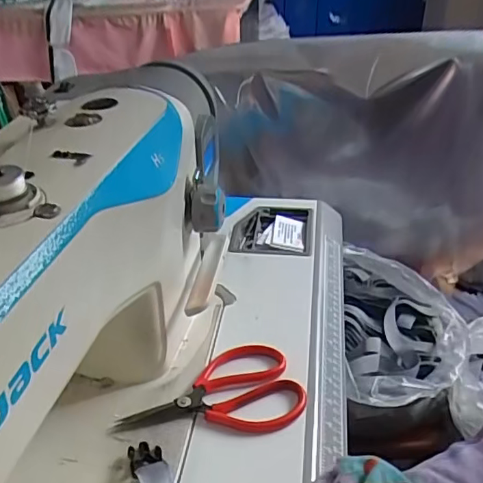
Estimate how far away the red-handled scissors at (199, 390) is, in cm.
45.6
